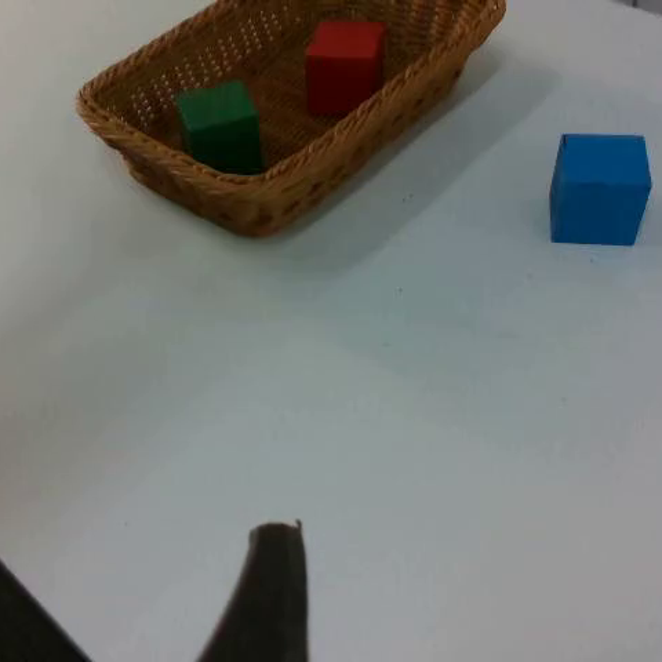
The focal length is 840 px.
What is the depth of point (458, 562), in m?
0.414
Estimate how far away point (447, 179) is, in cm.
59.9
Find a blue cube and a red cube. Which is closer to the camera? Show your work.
Blue cube: pixel (599, 191), depth: about 51.0 cm
Red cube: pixel (344, 64), depth: about 60.4 cm
Compare the depths: 51.0 < 60.4
Closer to the camera: blue cube
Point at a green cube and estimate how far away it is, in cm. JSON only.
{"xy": [218, 127], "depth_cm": 56.4}
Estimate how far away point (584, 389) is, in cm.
47.1
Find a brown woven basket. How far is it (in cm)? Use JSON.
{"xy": [210, 193], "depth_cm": 52.2}
